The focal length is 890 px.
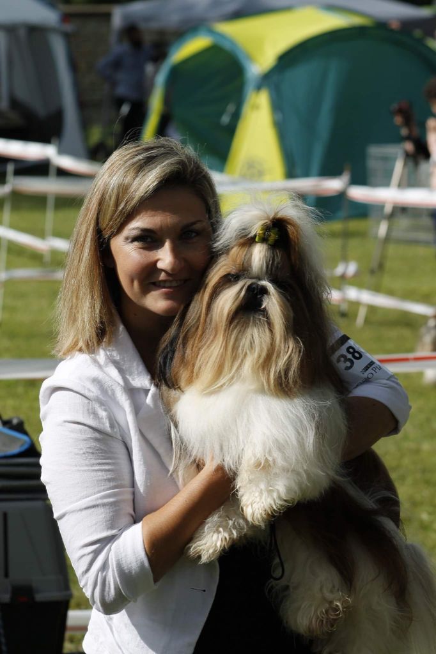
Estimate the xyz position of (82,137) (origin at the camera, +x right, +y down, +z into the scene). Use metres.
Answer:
(-2.56, -3.57, 16.88)

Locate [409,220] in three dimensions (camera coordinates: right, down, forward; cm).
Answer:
(183, -103, 857)

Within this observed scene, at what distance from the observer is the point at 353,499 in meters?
1.94

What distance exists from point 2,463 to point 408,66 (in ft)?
39.7

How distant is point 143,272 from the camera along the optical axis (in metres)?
1.89

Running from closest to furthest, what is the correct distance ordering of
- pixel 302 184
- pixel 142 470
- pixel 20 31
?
pixel 142 470
pixel 302 184
pixel 20 31

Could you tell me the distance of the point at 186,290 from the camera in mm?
1896

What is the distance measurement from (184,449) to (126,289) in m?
0.37

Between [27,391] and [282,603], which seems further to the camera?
[27,391]

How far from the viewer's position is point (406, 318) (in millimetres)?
7902

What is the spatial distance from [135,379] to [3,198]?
12397 millimetres

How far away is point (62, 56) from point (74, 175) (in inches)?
133

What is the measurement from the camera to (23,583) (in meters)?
2.33

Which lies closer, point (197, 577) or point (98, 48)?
point (197, 577)

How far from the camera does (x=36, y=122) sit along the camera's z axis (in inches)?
673

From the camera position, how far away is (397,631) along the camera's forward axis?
1.94 meters

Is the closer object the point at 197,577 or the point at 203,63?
the point at 197,577

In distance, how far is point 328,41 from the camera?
41.0 feet

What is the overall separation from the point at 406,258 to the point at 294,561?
367 inches

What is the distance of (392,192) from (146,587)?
5602 millimetres

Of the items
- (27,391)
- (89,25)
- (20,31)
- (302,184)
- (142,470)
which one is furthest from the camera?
(89,25)

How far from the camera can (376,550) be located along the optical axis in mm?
1893

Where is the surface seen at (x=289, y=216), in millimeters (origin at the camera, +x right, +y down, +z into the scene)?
(147, -227, 1835)
